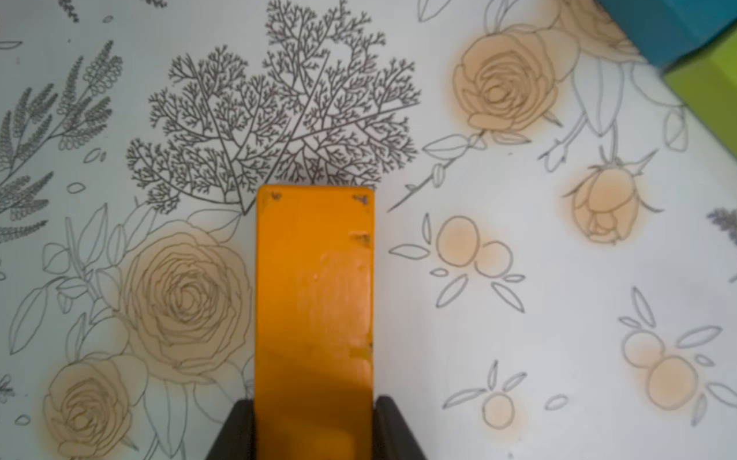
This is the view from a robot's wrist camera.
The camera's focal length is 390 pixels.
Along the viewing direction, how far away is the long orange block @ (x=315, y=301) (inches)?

3.6 in

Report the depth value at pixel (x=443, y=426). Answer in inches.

4.4 in

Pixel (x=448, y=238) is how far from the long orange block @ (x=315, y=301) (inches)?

1.6 in

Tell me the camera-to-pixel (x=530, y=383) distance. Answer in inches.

4.4 in

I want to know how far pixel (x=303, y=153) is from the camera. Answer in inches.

4.2 in

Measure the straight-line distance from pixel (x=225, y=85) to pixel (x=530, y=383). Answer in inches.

4.4 in

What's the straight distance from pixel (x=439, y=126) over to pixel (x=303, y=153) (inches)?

1.5 in

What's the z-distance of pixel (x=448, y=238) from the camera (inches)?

4.4 in

